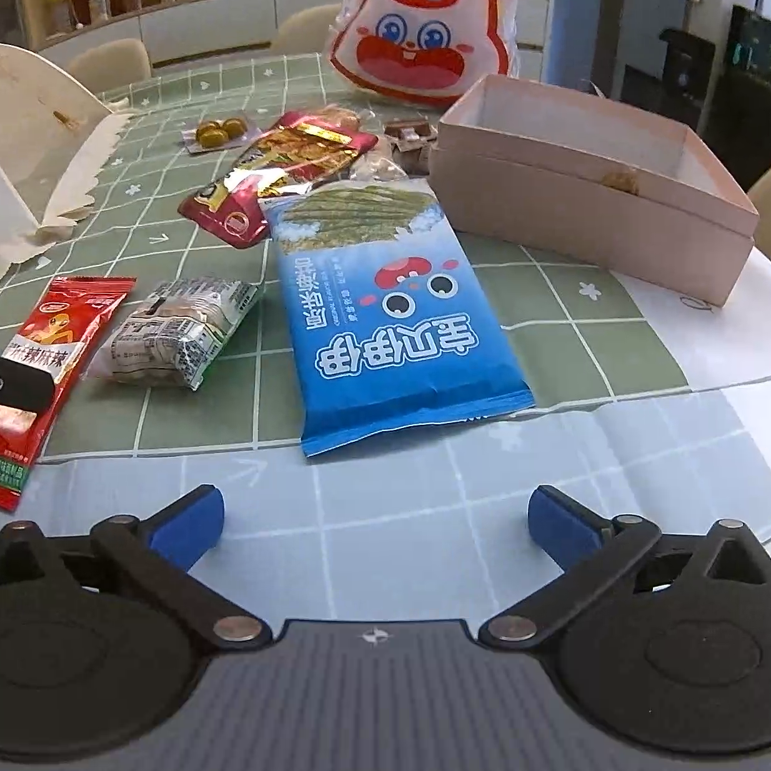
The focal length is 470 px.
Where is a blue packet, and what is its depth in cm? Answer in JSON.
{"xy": [398, 338], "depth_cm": 18.4}
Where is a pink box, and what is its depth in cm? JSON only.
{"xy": [613, 185], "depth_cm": 21.4}
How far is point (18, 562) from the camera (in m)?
0.061
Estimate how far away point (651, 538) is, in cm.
7.7
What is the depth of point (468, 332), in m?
0.187
